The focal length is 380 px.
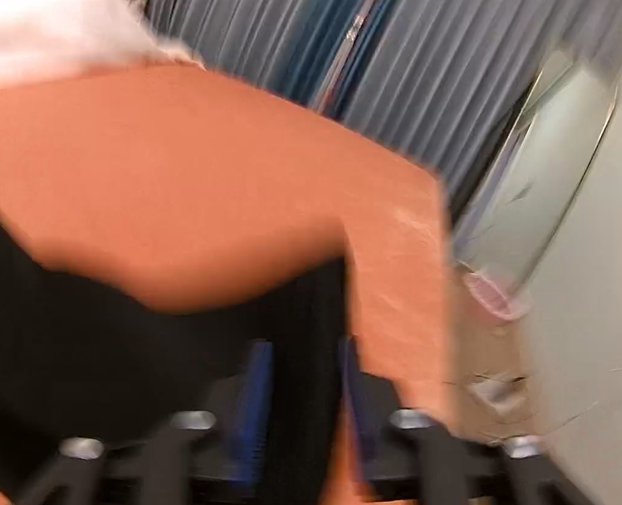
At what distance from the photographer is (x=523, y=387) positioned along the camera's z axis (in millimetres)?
1238

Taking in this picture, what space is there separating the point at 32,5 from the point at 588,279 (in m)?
2.105

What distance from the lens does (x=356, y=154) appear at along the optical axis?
1.133m

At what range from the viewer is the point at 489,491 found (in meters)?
0.064

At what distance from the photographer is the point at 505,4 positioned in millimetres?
1357

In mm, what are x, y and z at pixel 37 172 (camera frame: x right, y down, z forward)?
(-419, -123, 454)

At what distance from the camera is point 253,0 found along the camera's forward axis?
1704mm

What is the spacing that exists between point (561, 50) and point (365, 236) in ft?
5.506

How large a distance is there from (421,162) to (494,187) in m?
0.445

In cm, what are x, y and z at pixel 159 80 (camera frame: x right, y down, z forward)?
(-51.7, -59.5, 112.0)

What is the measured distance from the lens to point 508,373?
4.239 ft

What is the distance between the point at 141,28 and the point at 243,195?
1.071 m

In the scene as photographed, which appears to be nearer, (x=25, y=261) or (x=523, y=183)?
(x=25, y=261)

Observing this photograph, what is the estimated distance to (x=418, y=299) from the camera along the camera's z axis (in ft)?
1.847

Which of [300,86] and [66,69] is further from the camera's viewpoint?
[300,86]

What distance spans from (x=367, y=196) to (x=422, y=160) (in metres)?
1.077

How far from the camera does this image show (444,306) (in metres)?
0.580

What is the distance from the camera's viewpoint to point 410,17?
1.529 meters

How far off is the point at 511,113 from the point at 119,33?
1745mm

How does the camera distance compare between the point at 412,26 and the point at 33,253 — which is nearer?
the point at 33,253

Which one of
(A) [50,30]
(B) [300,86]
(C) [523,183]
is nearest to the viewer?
(A) [50,30]

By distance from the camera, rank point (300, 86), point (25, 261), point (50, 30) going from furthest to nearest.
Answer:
point (300, 86)
point (50, 30)
point (25, 261)

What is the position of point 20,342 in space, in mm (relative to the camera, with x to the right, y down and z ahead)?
(-248, 77, 243)
